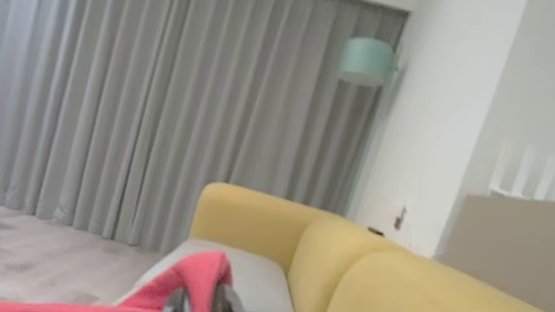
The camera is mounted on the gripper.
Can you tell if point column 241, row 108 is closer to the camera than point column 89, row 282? nope
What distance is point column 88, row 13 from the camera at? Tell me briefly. Estimated at 11.7 ft.
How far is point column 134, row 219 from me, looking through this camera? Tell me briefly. 11.5 ft, roughly.
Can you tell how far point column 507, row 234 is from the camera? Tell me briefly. Roughly 4.2 ft from the viewpoint.
